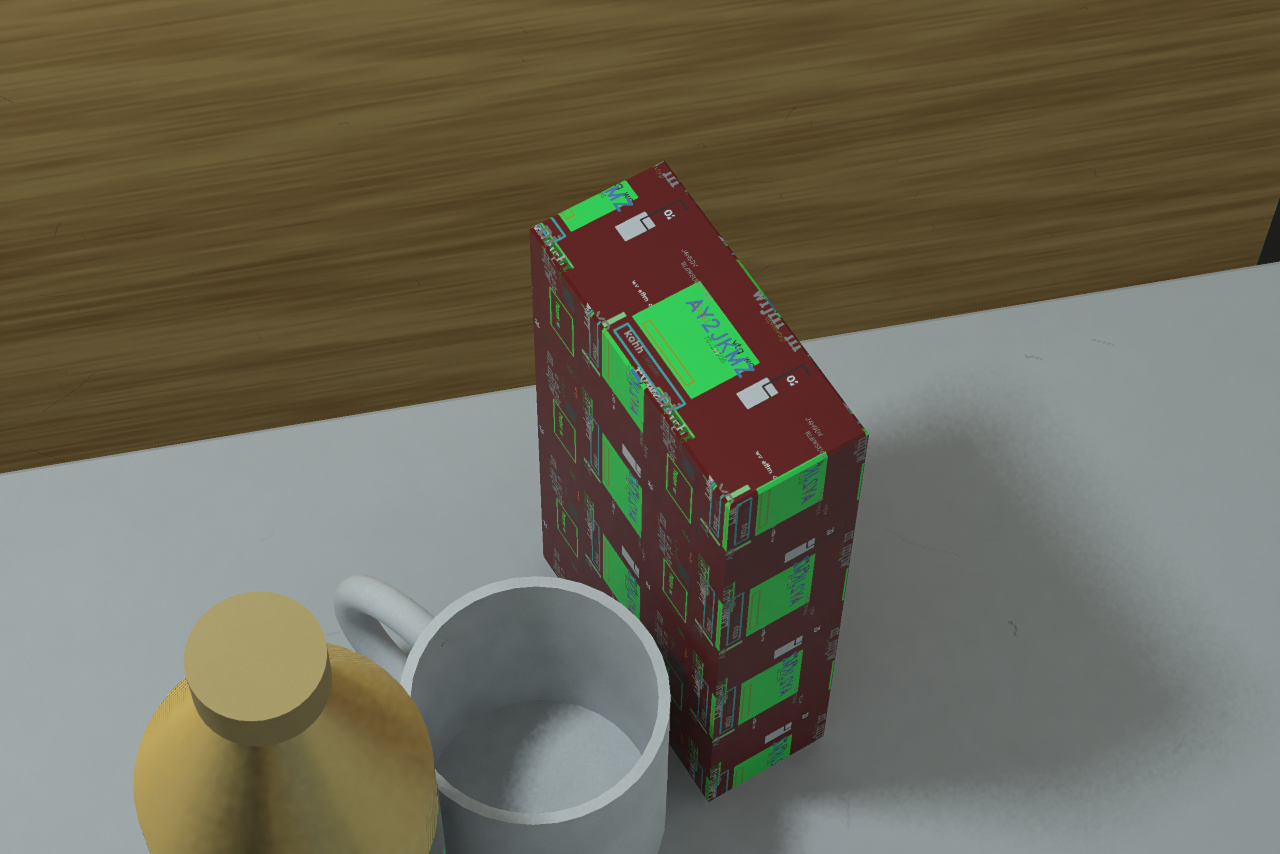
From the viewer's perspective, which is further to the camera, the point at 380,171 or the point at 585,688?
the point at 380,171

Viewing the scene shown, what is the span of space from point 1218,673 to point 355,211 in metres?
0.398

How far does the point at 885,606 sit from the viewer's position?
869mm

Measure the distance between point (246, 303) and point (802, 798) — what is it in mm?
396

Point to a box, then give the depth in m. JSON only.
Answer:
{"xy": [694, 469], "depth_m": 0.697}

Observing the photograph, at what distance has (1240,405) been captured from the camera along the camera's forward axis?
90.3cm

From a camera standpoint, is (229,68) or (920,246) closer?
(229,68)

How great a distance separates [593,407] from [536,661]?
105 millimetres

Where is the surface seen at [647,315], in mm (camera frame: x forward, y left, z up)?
(712, -2, 26)

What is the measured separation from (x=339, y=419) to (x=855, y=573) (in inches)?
6.31

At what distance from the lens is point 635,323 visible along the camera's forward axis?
28.00 inches

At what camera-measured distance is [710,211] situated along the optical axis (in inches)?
45.56

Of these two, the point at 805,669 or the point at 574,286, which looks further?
the point at 805,669

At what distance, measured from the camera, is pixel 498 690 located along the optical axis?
2.749ft

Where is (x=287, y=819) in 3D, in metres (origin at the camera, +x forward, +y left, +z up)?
(0.654, 0.076, -0.085)

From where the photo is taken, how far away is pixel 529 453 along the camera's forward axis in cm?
89.3

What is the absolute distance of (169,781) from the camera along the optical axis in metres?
0.665

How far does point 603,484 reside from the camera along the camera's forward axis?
0.776 m
